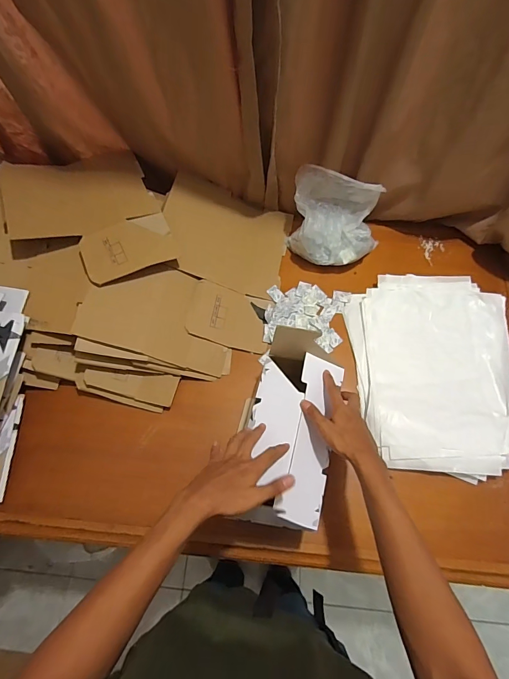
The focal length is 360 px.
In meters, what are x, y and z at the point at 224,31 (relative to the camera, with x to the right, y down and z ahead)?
(-0.048, -0.494, 0.581)

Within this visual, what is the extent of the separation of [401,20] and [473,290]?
21.45 inches

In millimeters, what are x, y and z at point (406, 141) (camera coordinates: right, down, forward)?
(305, -397, 725)

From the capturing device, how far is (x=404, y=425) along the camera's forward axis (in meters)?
0.700

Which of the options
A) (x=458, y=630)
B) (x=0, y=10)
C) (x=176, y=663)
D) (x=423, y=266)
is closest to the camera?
(x=176, y=663)

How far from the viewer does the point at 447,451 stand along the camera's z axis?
2.246ft

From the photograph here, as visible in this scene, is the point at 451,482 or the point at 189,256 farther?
the point at 189,256

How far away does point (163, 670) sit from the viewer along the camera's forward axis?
302 millimetres

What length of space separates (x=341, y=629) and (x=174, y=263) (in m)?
1.309

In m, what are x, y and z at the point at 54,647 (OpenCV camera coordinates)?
(-0.193, 0.295, 0.347)

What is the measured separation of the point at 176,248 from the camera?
79.6cm

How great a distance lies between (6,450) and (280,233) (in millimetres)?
773

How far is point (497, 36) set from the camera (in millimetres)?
544

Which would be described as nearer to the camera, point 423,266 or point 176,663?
point 176,663

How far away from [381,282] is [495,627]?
4.248 feet

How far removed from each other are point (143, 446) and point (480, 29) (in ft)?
2.988

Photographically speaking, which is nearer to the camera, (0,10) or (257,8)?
(257,8)

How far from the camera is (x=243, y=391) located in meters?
0.774

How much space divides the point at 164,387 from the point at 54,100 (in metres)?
0.651

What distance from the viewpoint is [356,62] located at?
0.586 m

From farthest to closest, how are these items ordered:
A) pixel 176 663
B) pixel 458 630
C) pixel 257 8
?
pixel 257 8
pixel 458 630
pixel 176 663

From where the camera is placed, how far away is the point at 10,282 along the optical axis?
79.0 centimetres

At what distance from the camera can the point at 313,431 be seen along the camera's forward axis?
602mm
